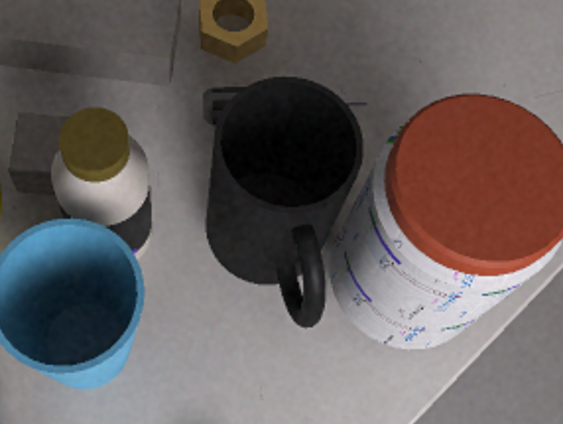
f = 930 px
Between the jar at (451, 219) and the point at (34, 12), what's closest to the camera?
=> the jar at (451, 219)
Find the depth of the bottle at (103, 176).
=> 15.5 in
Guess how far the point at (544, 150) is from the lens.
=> 15.2 in
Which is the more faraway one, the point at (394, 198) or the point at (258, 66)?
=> the point at (258, 66)
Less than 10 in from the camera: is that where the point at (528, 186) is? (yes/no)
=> no
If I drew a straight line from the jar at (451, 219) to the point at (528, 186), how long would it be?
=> 1.4 in
